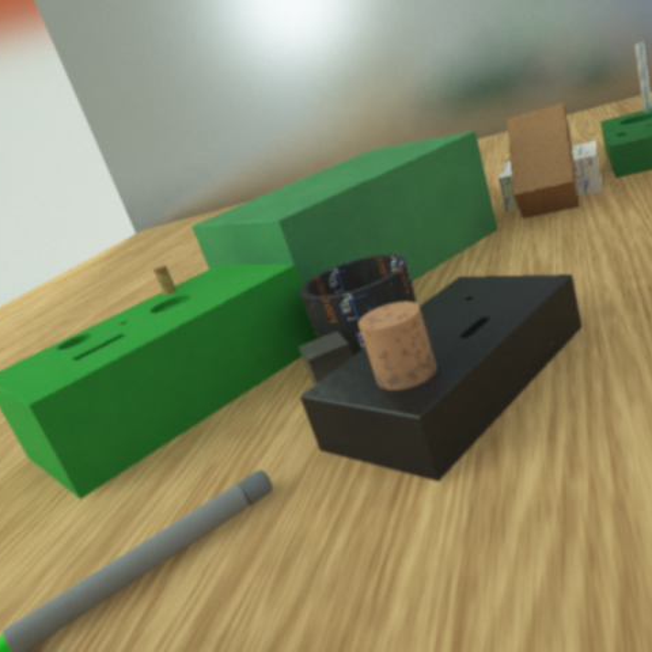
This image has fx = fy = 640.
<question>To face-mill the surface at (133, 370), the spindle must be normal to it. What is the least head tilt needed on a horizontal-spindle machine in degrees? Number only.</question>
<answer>0</answer>
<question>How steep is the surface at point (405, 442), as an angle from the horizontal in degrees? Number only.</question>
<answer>90</answer>
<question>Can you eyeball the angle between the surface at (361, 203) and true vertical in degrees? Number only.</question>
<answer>0</answer>
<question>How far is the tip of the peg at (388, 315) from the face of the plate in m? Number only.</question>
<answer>0.03</answer>
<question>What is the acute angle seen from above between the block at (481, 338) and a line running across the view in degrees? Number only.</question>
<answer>46</answer>
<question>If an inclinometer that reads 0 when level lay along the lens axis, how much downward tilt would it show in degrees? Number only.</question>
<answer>19</answer>
